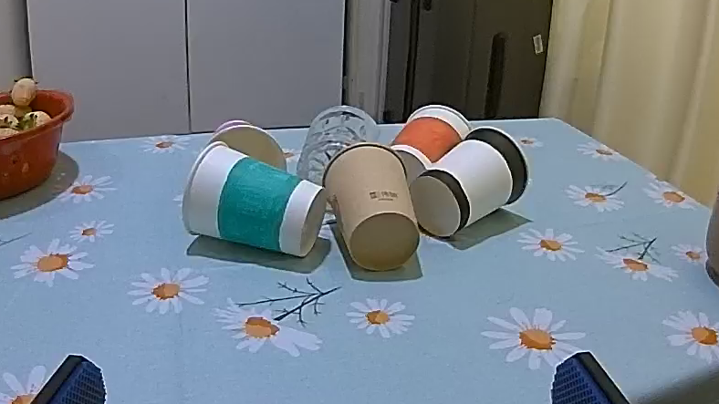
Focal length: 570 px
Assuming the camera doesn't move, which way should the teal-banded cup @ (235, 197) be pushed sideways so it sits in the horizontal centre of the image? right
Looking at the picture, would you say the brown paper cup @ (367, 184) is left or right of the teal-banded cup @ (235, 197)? right
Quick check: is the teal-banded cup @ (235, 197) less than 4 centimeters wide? no
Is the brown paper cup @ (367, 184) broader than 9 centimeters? no
